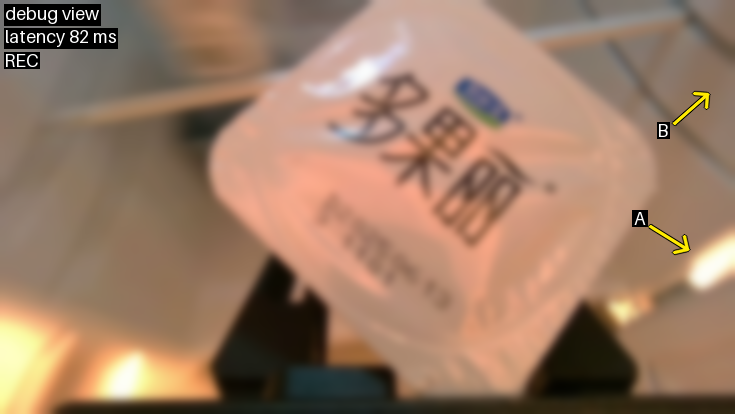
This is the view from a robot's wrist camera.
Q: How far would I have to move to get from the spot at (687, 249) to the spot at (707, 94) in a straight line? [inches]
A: ~3.2 in
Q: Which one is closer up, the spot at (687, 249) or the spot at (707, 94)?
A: the spot at (707, 94)
